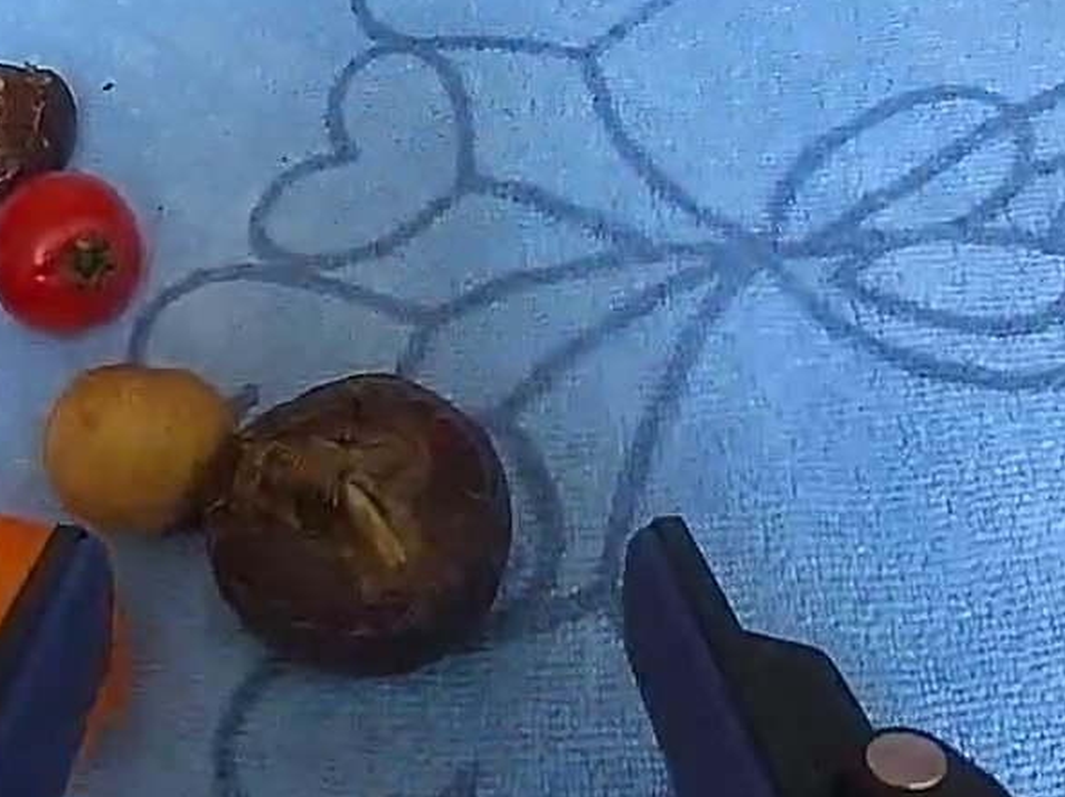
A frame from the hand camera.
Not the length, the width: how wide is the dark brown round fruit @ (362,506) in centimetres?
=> 3.8 cm
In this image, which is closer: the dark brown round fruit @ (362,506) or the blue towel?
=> The dark brown round fruit
